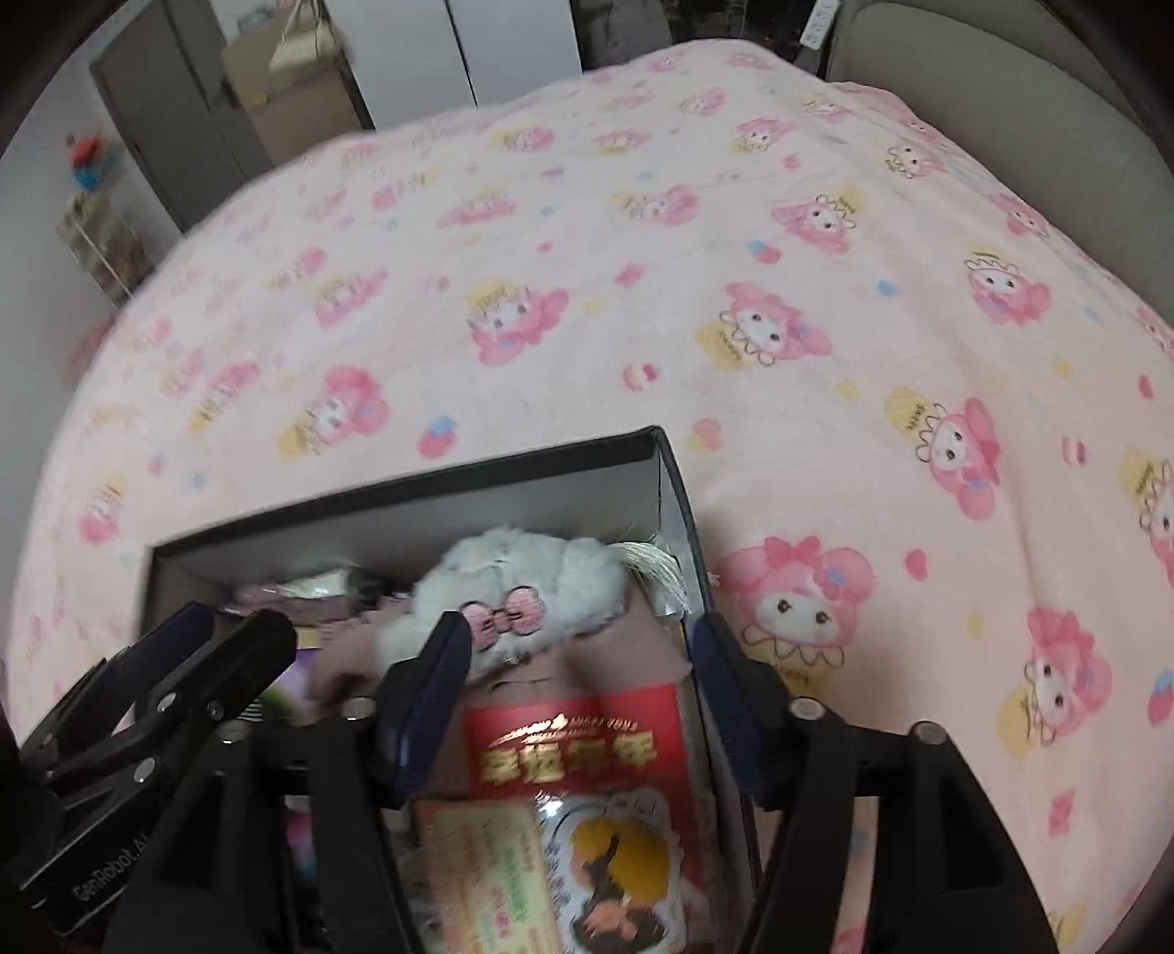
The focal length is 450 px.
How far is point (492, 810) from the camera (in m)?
0.15
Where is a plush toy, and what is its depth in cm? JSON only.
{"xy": [527, 591], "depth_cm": 17.2}
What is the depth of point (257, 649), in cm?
9.5
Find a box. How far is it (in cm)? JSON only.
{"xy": [609, 488], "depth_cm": 18.5}
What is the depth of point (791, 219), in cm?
32.7
